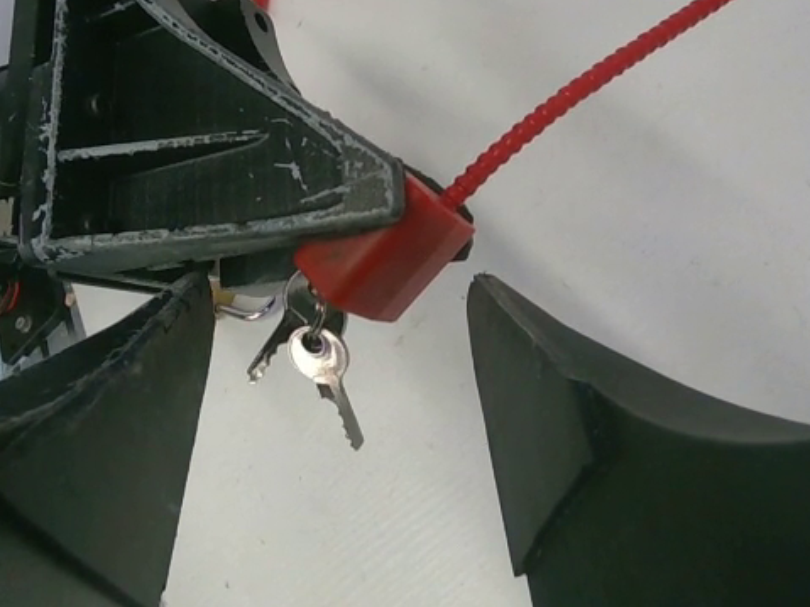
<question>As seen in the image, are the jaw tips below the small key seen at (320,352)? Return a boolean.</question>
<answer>False</answer>
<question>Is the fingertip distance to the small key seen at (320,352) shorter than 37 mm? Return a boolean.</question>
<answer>True</answer>
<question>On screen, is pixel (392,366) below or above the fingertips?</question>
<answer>Below</answer>
